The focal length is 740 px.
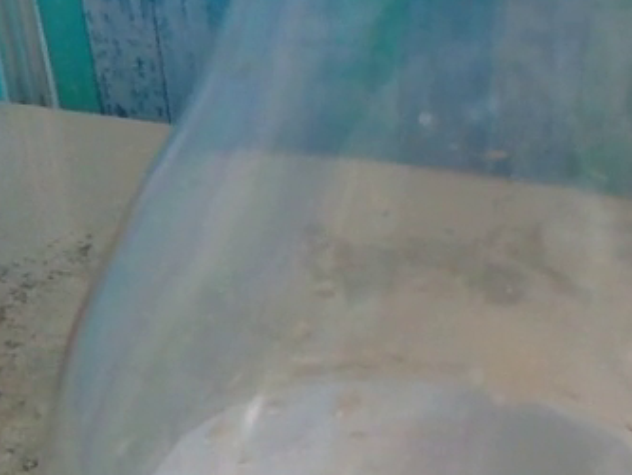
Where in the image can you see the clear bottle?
(435, 337)

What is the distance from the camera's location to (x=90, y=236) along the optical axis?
0.50 meters

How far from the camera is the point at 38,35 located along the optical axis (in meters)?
0.79

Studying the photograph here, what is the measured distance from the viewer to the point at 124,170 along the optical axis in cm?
60.7

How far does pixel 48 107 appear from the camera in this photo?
2.696 ft

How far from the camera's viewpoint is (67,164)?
24.39 inches

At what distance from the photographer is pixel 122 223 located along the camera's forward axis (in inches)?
20.33

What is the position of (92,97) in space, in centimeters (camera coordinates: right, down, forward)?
(-23.0, -14.2, 81.7)

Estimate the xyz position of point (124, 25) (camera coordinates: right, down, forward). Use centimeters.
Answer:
(-18.3, -20.2, 76.5)

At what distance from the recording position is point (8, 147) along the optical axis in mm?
656

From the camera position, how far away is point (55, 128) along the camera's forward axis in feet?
2.29
